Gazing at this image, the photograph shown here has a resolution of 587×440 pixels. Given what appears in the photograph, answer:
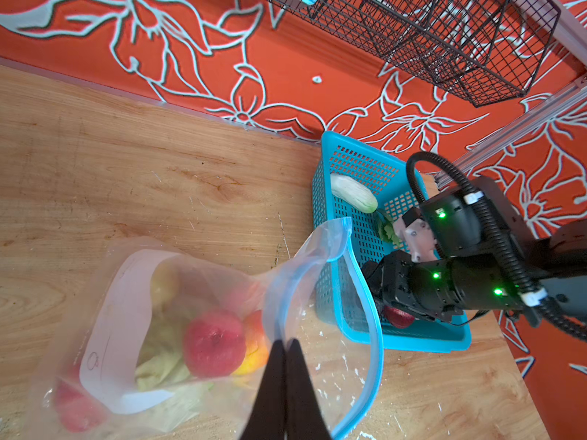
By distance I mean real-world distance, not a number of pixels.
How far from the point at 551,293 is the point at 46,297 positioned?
19.57 inches

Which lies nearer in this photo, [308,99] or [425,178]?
[308,99]

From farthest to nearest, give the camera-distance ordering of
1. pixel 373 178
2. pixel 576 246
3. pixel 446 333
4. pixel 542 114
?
pixel 542 114, pixel 373 178, pixel 446 333, pixel 576 246

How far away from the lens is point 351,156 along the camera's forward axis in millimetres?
527

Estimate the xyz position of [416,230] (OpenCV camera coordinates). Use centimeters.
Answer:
(18.2, 1.3, 37.4)

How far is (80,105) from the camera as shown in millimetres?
388

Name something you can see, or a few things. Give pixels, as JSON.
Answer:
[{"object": "bag", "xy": [117, 304]}, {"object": "zipper", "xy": [372, 323]}]

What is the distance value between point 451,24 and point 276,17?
30.7cm

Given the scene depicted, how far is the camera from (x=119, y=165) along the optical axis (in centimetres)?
37.7

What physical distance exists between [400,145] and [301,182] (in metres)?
0.351

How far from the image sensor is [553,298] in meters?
0.207

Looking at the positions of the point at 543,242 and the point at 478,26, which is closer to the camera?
the point at 543,242

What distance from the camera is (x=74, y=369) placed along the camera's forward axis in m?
0.263

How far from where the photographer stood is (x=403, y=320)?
44.0 centimetres

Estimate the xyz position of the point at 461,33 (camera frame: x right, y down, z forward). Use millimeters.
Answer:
(301, -315, 445)

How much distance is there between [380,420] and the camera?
1.315 ft

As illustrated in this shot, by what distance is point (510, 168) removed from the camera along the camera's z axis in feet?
2.330

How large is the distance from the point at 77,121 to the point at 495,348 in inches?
36.88
